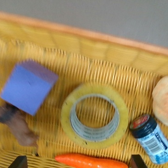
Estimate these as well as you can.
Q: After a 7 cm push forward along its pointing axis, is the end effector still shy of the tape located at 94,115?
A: yes
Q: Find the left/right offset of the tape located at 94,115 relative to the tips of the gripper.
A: right by 1.7 cm
